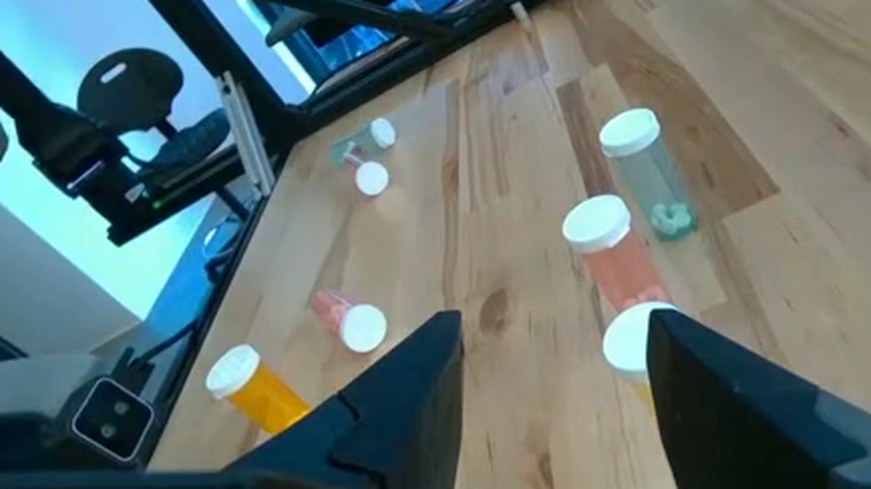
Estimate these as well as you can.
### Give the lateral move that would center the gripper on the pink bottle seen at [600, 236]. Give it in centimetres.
2.5cm right.

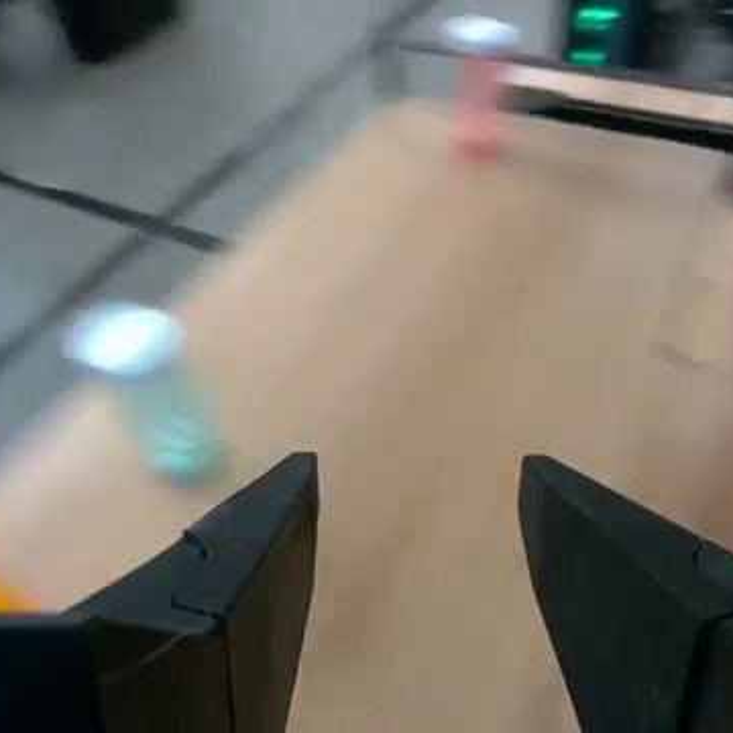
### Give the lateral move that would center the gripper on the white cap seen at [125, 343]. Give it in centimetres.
8.3cm left.

